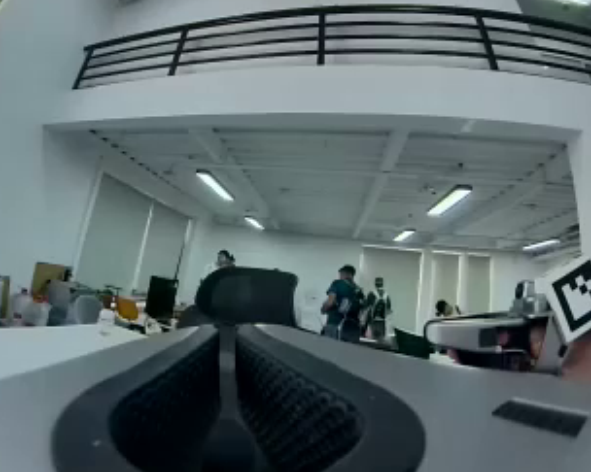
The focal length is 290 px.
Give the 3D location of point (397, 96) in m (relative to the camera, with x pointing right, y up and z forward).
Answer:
(0.768, 0.968, 1.980)

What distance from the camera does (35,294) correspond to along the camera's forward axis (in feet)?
8.801

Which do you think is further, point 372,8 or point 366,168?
point 366,168

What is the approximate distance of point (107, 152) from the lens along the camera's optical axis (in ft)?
11.688

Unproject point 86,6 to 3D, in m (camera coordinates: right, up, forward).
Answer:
(-2.635, 3.025, 2.485)

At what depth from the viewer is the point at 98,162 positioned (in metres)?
3.403

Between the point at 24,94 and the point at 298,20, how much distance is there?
3084 mm

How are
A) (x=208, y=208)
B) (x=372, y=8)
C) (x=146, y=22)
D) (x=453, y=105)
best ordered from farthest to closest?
(x=208, y=208)
(x=146, y=22)
(x=372, y=8)
(x=453, y=105)

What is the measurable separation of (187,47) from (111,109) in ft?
3.503

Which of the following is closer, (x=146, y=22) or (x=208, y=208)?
(x=146, y=22)

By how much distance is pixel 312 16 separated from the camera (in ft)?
7.880

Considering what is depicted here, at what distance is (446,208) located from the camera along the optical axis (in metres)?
3.826

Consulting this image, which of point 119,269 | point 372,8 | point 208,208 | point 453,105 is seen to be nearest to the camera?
point 453,105

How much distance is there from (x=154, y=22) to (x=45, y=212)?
2788mm

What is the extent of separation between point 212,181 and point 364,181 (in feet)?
6.709

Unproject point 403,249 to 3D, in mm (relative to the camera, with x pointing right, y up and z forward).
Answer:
(2232, -307, 6228)

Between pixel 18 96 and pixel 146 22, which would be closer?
pixel 18 96

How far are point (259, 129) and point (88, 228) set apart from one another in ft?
9.138

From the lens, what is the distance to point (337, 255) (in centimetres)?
580.4

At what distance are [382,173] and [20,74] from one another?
4.169 meters

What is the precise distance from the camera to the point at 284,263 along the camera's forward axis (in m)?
5.759

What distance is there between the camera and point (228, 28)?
2516mm

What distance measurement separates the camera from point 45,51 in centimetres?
215.1
